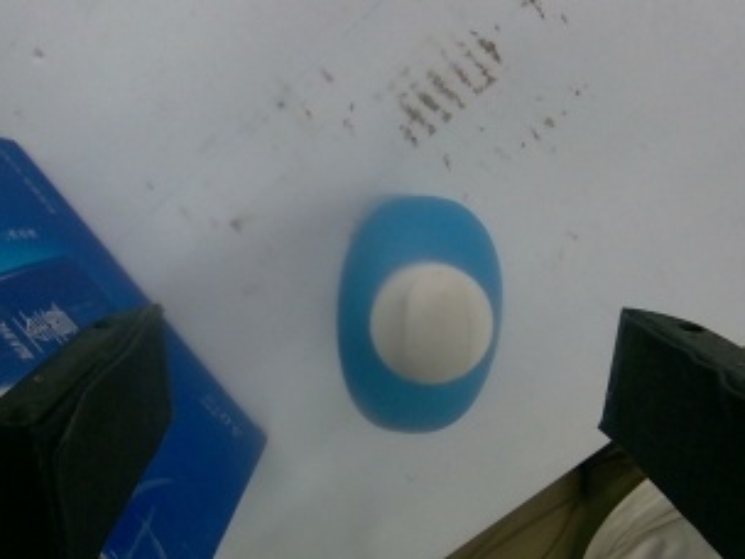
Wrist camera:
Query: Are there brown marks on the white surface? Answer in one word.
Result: Yes
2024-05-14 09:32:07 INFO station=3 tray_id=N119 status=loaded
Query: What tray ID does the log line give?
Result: The tray ID in the log line is N119.
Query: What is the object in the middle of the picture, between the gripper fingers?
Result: It is a rounded blue object with a white circular part on top.
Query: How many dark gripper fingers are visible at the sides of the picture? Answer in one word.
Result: Two
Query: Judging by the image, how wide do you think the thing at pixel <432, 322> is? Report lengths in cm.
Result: ~3.2 centimetres
